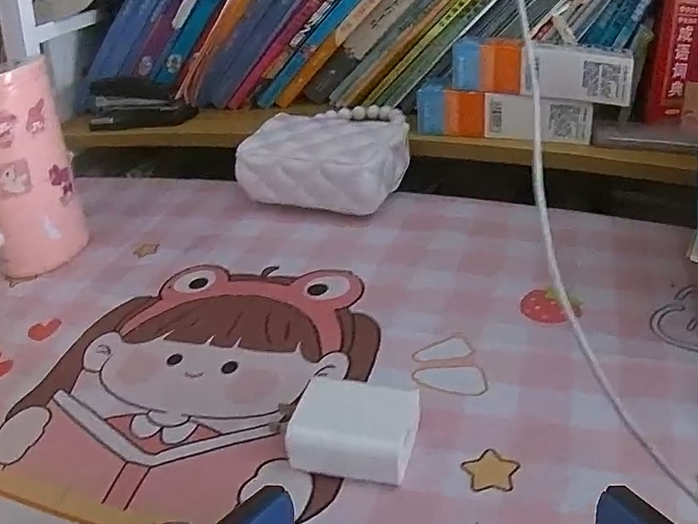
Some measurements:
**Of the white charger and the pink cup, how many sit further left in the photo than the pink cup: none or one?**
none

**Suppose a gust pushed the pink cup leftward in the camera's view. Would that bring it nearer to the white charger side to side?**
no

